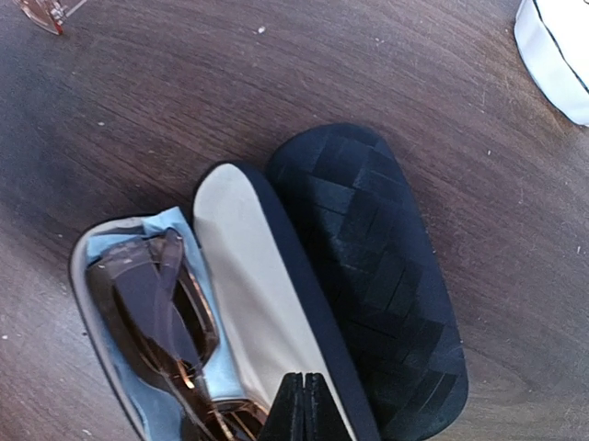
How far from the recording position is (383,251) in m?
0.12

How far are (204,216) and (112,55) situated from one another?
13.8 cm

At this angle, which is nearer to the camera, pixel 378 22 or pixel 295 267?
pixel 295 267

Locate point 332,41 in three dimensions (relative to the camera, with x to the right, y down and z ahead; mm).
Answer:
(20, -108, 169)

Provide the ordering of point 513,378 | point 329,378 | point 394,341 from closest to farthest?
point 329,378 → point 394,341 → point 513,378

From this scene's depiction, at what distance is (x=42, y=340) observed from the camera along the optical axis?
5.45 inches

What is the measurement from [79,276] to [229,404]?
0.284 ft

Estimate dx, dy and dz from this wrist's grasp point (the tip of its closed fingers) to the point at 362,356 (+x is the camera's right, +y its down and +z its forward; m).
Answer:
(0.024, 0.002, 0.024)

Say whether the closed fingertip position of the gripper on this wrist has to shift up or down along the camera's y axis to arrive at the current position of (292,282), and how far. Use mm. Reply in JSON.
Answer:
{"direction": "up", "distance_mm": 34}

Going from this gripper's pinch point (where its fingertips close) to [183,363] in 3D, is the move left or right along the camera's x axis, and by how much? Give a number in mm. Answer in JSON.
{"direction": "left", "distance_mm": 51}

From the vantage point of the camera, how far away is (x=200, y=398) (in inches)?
4.64

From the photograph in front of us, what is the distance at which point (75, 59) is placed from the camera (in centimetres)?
16.0

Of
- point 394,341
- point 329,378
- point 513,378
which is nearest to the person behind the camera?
point 329,378

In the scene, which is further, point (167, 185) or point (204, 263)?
point (167, 185)

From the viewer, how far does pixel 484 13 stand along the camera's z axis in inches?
7.16

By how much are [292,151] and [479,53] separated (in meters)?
0.17

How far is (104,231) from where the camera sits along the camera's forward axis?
0.383 ft

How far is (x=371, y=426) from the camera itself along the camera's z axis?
3.62 inches

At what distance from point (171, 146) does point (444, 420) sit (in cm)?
19.6

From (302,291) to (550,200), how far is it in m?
0.19

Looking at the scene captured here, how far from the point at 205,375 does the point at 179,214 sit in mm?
72

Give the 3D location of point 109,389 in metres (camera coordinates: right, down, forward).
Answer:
(-0.109, 0.098, 0.138)

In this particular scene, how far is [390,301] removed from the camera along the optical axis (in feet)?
0.38

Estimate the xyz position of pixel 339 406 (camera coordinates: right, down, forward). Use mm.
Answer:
(13, 60, 86)

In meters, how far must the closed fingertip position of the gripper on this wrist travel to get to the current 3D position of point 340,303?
0.04

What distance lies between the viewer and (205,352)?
4.86 inches

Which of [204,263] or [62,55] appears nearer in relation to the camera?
[204,263]
